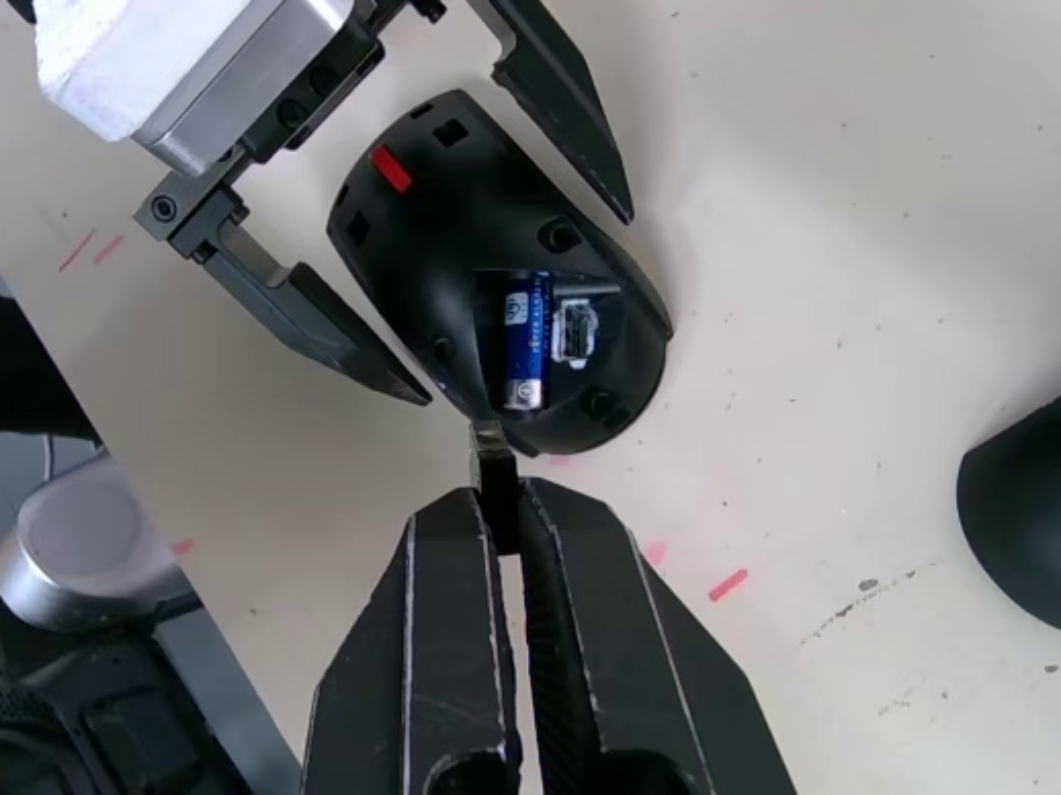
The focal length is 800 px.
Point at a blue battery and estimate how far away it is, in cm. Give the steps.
Location: (527, 312)
Edge pixels: (528, 279), (528, 410)
Apparent size = 410 - 279 = 131 px
True size ≈ 3.2 cm
Depth = focal length · true size / apparent size = 800 · 3.2 / 131 = 19.5 cm
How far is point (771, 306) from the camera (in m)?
0.19
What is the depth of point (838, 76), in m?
0.19
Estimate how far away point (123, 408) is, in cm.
27.6
